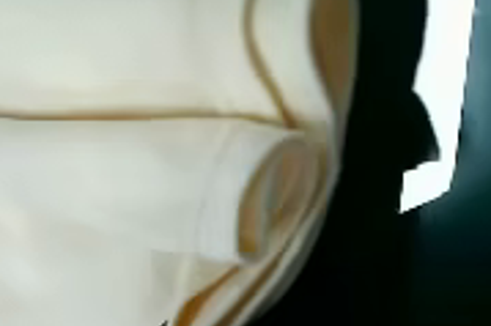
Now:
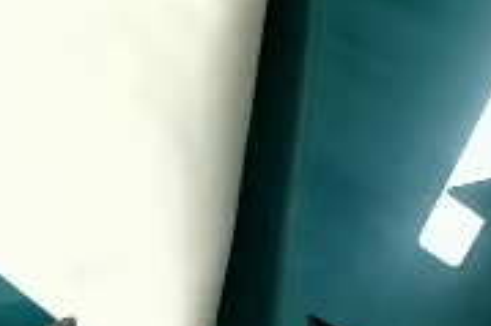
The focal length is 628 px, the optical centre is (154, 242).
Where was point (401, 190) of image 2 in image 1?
out of view
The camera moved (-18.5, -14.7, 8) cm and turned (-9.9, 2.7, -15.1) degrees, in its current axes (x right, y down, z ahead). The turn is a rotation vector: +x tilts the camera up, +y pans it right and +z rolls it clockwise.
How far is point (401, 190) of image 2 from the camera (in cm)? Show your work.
Same point in image 1: out of view, so can't triangulate
Depth ≈ 18.5 cm
